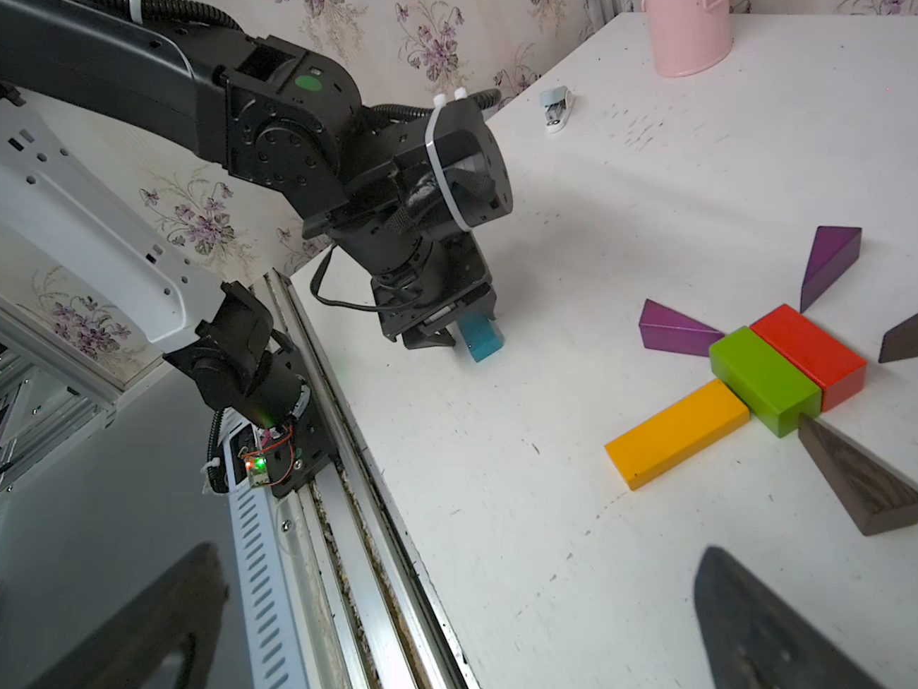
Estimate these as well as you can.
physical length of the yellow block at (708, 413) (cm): 9.2
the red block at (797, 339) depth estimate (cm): 31.1
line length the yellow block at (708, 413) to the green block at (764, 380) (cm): 3.9
